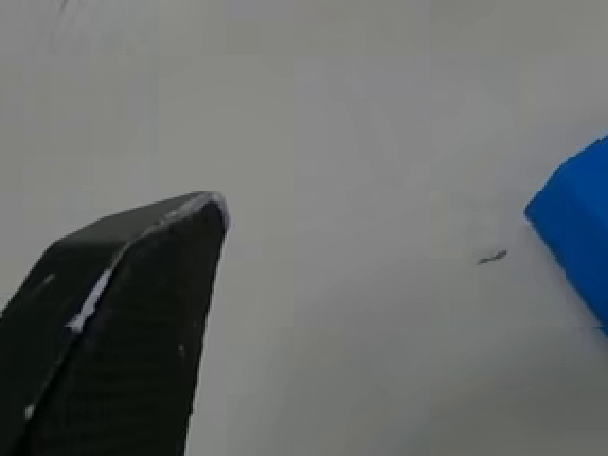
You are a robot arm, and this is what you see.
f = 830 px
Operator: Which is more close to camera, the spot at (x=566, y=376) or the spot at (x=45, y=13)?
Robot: the spot at (x=566, y=376)
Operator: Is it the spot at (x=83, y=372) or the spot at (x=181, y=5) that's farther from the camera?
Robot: the spot at (x=181, y=5)
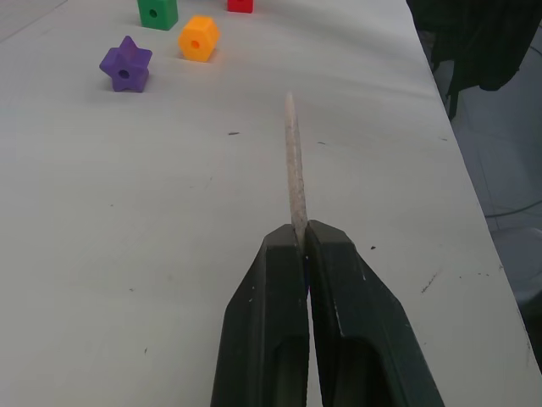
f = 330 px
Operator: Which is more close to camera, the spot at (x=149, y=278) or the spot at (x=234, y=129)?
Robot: the spot at (x=149, y=278)
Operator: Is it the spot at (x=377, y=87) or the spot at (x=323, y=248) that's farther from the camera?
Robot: the spot at (x=377, y=87)
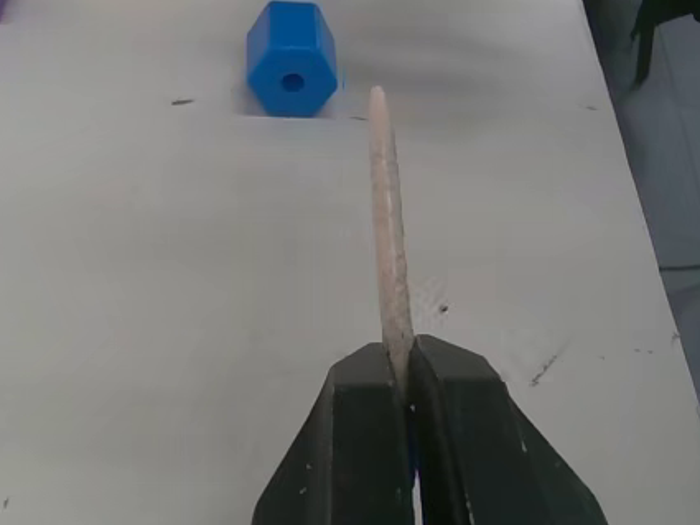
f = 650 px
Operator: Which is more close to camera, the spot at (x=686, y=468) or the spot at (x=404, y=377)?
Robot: the spot at (x=404, y=377)
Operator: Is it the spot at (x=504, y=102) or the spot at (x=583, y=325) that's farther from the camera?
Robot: the spot at (x=504, y=102)
